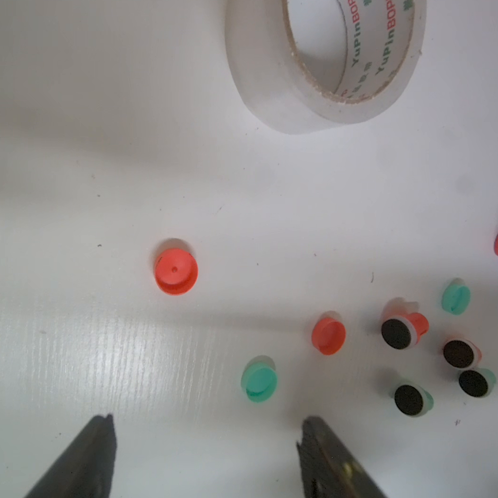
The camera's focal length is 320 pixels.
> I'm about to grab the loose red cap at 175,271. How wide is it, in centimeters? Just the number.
2.7
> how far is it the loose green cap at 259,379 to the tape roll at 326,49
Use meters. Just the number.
0.213
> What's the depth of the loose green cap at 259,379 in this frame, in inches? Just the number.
9.1
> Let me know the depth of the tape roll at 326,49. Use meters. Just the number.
0.201
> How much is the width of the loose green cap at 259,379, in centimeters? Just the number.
2.7
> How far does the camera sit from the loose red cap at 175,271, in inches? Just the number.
7.6
